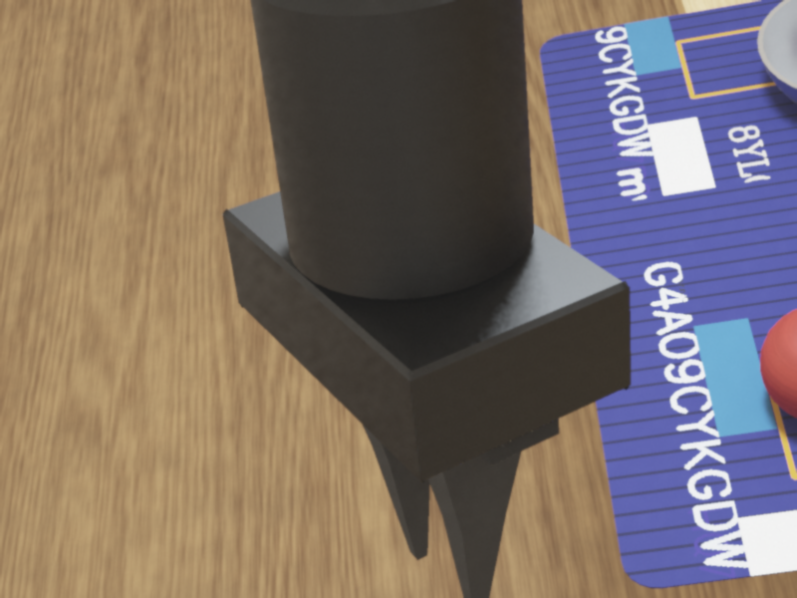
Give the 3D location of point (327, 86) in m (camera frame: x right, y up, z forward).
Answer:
(-0.015, 0.045, 0.311)

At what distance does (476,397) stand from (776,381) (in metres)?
0.462

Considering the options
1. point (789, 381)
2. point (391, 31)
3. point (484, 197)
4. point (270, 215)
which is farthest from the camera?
point (789, 381)

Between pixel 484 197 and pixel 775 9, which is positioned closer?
pixel 484 197

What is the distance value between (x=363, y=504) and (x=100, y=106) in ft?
3.078

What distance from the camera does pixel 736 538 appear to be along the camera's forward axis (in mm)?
742

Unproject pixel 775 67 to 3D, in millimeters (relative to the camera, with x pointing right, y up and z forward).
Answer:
(239, 147, 940)

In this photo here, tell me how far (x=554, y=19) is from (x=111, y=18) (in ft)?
2.524

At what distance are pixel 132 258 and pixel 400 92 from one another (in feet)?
6.025

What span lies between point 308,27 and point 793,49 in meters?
0.716

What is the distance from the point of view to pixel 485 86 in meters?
0.316

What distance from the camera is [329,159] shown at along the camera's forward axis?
1.055ft

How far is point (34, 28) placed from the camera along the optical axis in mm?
2550

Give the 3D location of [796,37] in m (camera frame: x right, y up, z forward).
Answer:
(0.258, 0.170, 0.960)

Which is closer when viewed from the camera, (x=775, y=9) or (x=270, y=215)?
(x=270, y=215)

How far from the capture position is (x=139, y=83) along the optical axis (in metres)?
2.385

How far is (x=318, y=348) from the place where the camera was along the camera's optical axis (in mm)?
359

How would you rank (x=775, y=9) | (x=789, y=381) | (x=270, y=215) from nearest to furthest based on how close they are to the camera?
(x=270, y=215) < (x=789, y=381) < (x=775, y=9)

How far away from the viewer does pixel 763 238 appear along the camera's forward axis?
874 millimetres

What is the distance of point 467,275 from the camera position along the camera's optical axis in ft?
1.103

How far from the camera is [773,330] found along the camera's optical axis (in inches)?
30.18

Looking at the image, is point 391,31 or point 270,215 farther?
point 270,215

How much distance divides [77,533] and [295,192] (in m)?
1.533
